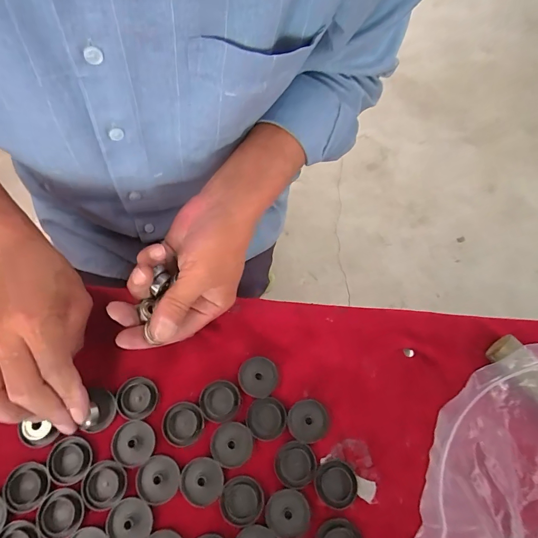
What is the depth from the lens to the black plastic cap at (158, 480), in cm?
27.9
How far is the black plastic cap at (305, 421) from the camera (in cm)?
29.9
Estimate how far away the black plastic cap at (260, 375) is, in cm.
30.8
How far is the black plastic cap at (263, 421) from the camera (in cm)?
29.7
